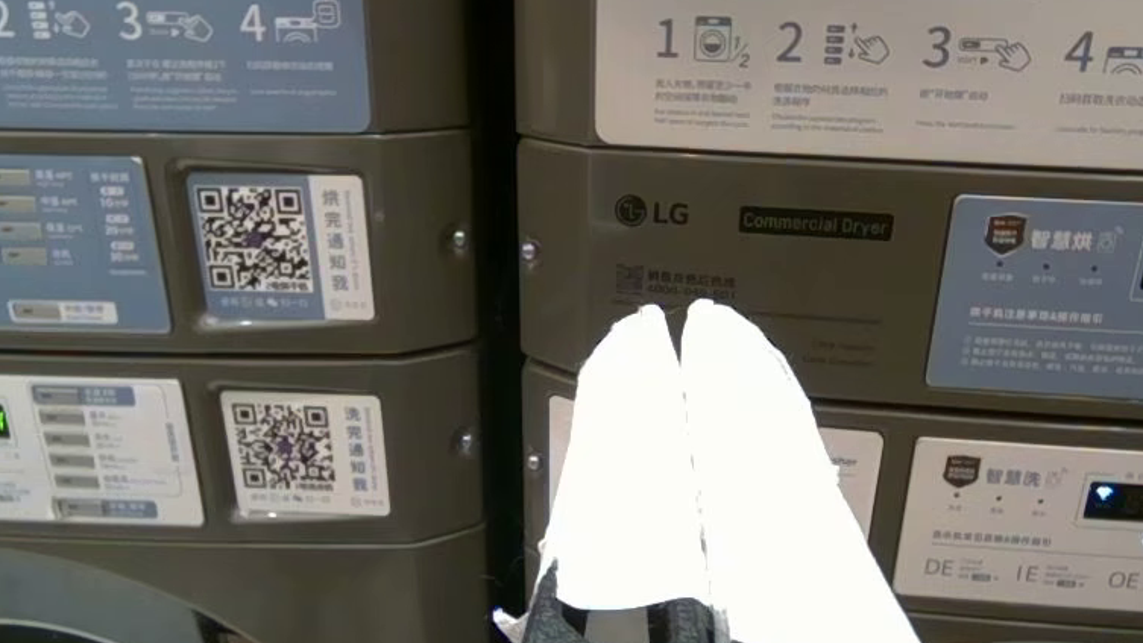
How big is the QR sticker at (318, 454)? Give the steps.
True size ~ 9.6 cm
Opposite edges: (231, 454), (383, 454)
Apparent size = 383 - 231 = 152 px
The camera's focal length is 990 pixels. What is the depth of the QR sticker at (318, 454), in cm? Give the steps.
Distance = focal length * true size / apparent size = 990 * 9.6 / 152 = 62.5 cm
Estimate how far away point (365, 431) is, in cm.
61.3
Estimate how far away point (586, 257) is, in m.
0.535
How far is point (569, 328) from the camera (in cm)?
55.8
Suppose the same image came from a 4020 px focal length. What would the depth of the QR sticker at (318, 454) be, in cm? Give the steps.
Distance = focal length * true size / apparent size = 4020 * 9.6 / 152 = 253.9 cm
